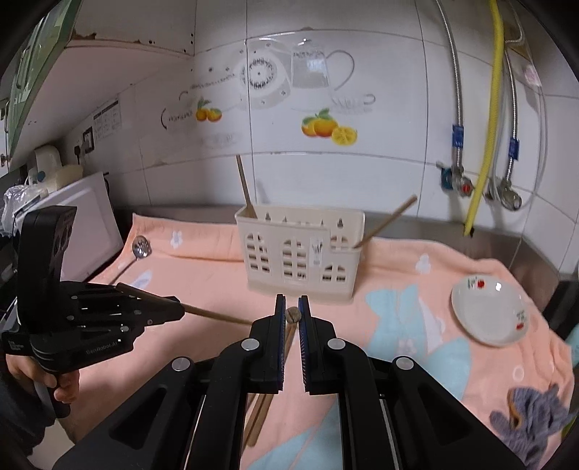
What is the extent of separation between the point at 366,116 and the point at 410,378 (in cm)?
38.8

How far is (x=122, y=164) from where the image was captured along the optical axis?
0.49m

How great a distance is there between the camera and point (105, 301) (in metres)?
0.15

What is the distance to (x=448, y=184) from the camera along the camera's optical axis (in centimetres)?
32.7

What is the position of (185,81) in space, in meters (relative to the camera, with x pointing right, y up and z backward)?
(-0.223, 0.355, -0.343)

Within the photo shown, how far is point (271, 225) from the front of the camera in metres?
0.31

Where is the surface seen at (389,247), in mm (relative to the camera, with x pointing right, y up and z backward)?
(191, -3, -393)

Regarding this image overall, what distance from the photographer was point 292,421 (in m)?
0.19

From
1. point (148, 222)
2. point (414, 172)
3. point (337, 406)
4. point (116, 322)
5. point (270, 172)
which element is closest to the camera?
point (116, 322)

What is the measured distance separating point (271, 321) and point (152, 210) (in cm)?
55.6

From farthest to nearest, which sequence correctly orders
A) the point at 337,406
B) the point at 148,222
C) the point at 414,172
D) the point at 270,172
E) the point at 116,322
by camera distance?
the point at 148,222 → the point at 270,172 → the point at 414,172 → the point at 337,406 → the point at 116,322

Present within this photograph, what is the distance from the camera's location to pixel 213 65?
1.047ft

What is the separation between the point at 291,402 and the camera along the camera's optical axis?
0.711 ft

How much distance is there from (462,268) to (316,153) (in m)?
0.37

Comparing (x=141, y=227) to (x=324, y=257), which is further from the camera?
(x=141, y=227)

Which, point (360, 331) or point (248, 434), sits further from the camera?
point (360, 331)

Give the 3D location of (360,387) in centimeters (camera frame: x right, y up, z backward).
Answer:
(2.2, -4.3, -5.5)

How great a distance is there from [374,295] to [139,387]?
0.41m

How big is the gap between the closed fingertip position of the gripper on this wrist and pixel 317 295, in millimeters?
240

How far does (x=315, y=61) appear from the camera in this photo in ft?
0.94

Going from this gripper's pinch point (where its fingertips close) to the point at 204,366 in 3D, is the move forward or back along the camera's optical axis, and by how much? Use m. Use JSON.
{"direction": "back", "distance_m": 0.060}

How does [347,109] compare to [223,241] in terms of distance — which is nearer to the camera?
[347,109]

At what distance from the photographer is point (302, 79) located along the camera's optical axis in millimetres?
311

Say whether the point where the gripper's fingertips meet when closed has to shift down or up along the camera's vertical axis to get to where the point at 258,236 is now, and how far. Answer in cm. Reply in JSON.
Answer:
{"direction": "up", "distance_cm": 5.1}

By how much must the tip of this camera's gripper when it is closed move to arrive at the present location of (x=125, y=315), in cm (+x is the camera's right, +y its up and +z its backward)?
(-13.3, -2.0, -0.9)

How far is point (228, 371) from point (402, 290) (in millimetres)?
392

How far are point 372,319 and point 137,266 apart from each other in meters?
0.54
